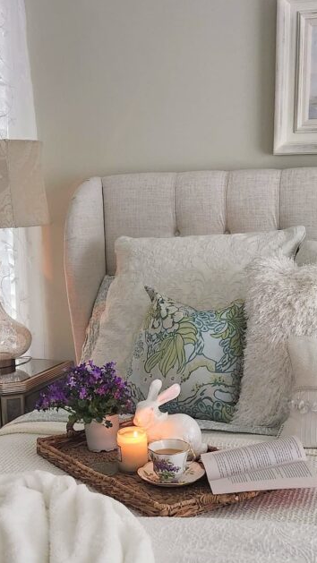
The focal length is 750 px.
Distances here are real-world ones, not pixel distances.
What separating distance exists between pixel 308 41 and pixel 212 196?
63cm

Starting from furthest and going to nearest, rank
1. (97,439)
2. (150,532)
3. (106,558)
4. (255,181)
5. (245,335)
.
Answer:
(255,181), (245,335), (97,439), (150,532), (106,558)

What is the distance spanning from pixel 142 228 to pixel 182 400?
0.94 meters

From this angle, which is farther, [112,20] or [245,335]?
[112,20]

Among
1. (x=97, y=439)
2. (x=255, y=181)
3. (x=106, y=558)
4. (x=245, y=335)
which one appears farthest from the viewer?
(x=255, y=181)

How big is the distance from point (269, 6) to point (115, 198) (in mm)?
879

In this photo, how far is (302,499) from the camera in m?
1.53

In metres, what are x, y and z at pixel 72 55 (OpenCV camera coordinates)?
(-0.34, -0.89, 3.04)

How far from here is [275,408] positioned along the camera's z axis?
6.58 feet

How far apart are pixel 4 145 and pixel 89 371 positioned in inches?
43.7

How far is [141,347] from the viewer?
2.21 meters

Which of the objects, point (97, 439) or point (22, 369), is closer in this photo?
point (97, 439)

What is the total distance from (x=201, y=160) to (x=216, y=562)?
1.99 m

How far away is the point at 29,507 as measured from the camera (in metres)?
1.21

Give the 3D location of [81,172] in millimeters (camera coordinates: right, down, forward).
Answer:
(-316, -442, 3080)

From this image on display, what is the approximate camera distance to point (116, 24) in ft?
9.76

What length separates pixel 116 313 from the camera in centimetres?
243

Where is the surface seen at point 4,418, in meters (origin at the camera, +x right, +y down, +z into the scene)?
(-0.54, 0.48, 2.60)

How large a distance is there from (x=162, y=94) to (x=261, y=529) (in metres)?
2.04

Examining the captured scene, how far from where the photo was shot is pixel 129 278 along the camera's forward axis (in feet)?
8.16

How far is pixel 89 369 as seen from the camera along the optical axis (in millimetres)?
1817

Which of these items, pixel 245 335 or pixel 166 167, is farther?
pixel 166 167

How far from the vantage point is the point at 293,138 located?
277 centimetres
